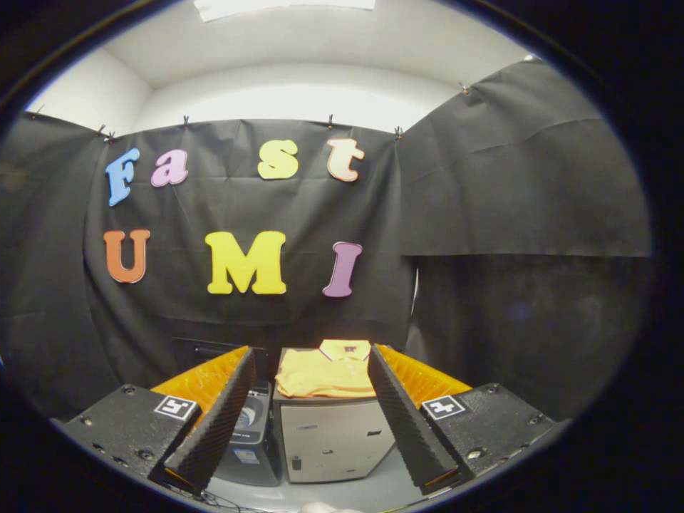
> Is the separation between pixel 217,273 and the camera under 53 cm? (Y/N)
N.
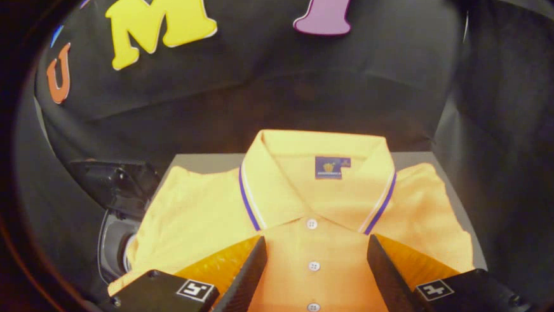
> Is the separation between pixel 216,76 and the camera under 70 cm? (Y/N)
Y.
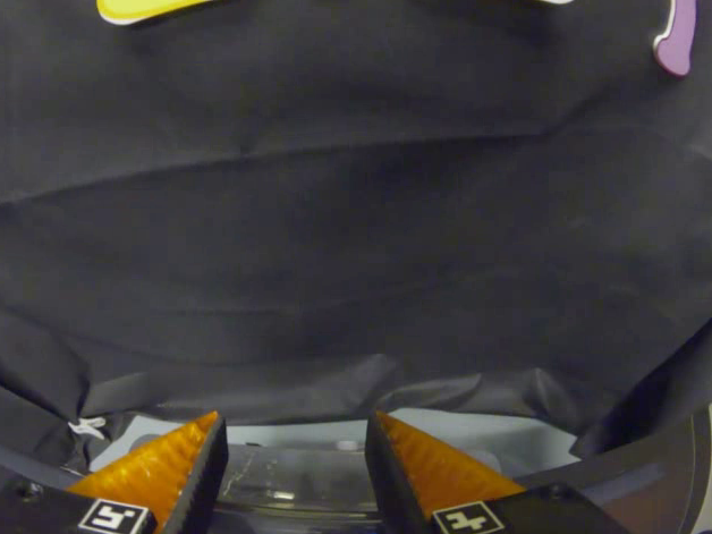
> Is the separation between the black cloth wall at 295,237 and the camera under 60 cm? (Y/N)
Y.
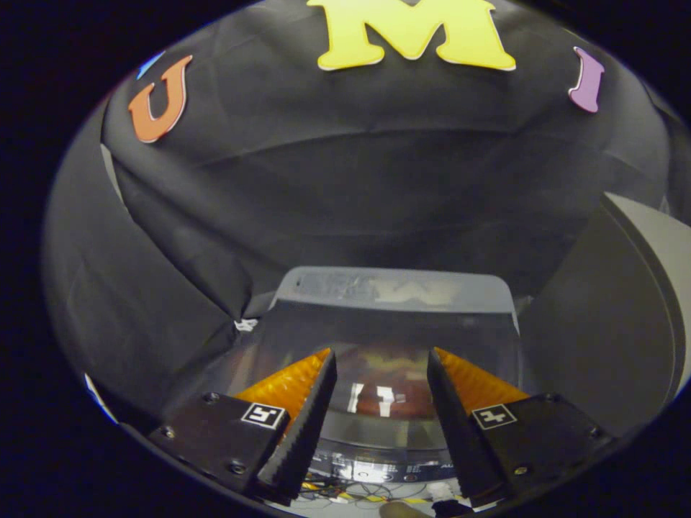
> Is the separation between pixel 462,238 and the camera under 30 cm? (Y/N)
N.
